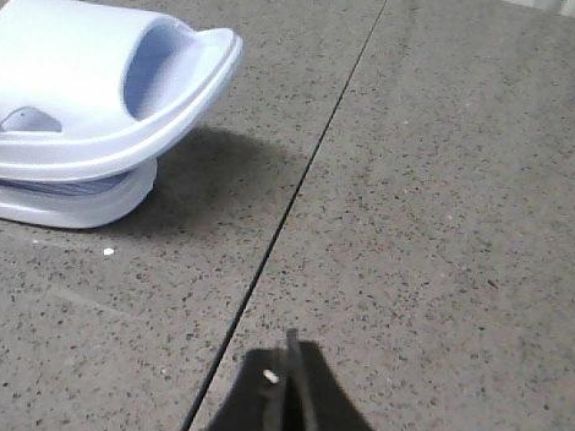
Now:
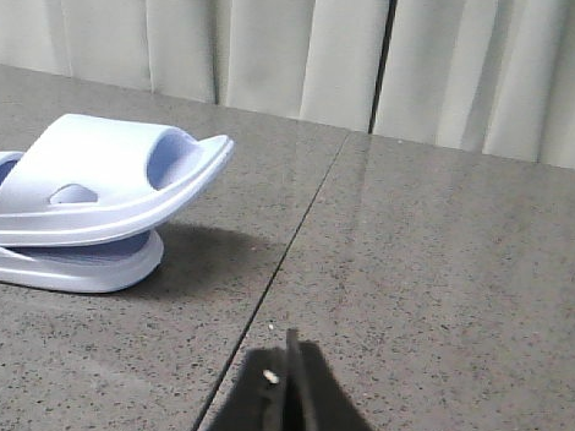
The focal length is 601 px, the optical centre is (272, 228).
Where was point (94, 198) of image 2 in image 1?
[57, 128]
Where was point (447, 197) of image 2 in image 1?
[510, 84]
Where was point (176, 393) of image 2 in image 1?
[167, 376]
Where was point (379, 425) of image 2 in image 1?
[404, 425]
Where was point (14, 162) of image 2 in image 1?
out of view
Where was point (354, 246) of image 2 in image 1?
[390, 161]
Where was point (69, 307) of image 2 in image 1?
[43, 248]
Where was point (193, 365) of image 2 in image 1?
[189, 335]
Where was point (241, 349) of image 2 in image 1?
[246, 313]
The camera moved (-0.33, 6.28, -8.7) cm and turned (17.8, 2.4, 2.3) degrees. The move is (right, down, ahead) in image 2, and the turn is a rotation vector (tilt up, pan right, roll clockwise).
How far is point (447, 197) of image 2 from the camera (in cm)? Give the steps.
In image 1: (510, 84)
Lens distortion: small
With the camera's turn undone = (510, 84) rotated by (-17.8, -2.4, -2.3) degrees = (473, 266)
Parallax in y = 266 - 197 = 69 px
Pixels from centre = 266 - 228 = 38 px
Depth = (focal length · move down - pixels from centre · move ahead) / parallax = (601 · 6.28 - 38 · (-8.7)) / 69 = (3774.28 - (-330.6)) / 69 = 4104.88 / 69 = 59.5 cm
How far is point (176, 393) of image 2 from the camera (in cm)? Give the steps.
In image 1: (167, 376)
Lens distortion: small
With the camera's turn undone = (167, 376) rotated by (-17.8, -2.4, -2.3) degrees = (135, 606)
Parallax in y = 606 - 393 = 213 px
Pixels from centre = 606 - 228 = 378 px
Depth = (focal length · move down - pixels from centre · move ahead) / parallax = (601 · 6.28 - 378 · (-8.7)) / 213 = (3774.28 - (-3288.6)) / 213 = 7062.88 / 213 = 33.2 cm
